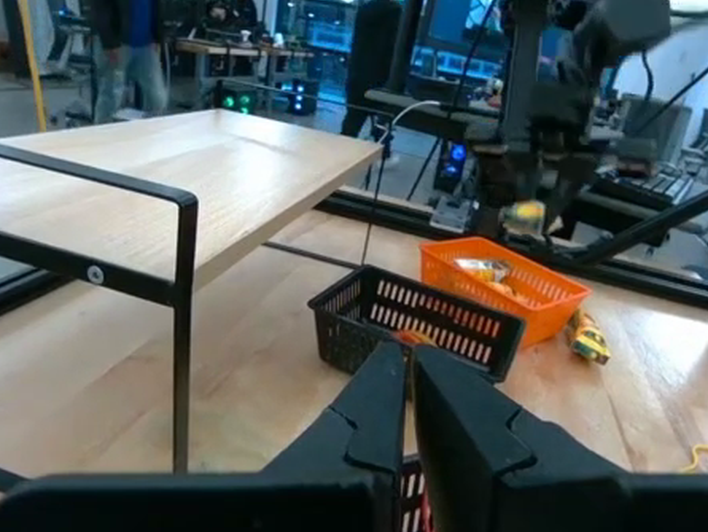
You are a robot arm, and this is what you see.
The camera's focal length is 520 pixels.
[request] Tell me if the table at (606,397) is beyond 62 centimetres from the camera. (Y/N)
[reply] N
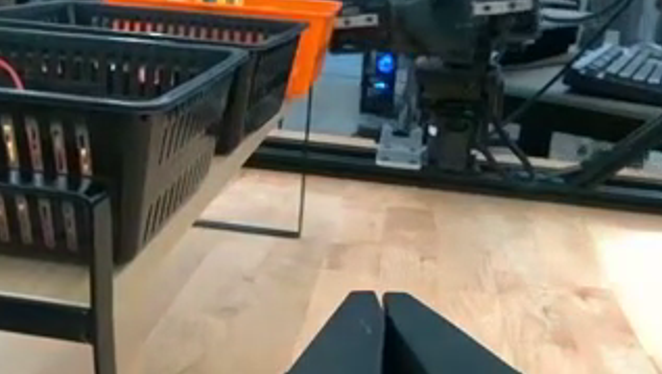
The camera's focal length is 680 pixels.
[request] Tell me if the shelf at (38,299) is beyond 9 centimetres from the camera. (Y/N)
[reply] Y
